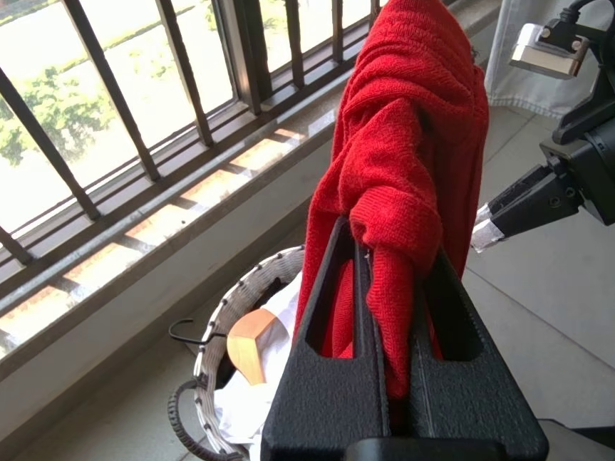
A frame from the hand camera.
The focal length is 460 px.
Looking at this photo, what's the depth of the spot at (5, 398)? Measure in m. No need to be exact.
about 0.83 m
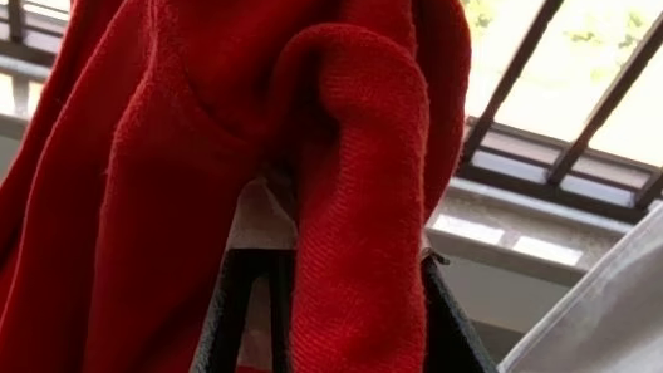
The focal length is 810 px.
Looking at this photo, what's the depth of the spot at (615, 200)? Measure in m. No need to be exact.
about 1.16 m
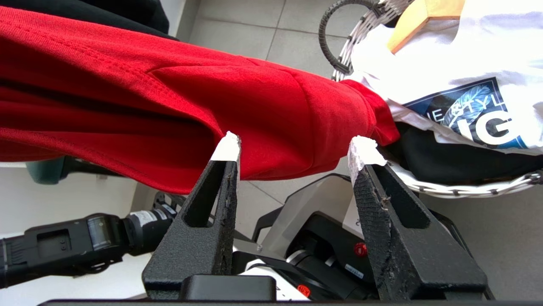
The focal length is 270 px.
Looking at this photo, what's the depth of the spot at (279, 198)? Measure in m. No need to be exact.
about 1.03 m
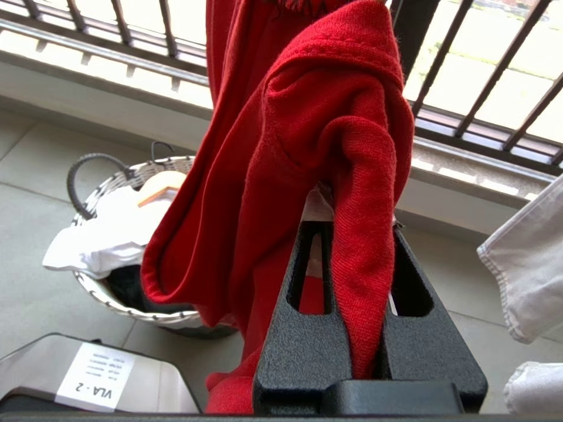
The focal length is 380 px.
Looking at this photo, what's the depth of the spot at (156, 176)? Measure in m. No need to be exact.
about 0.81 m
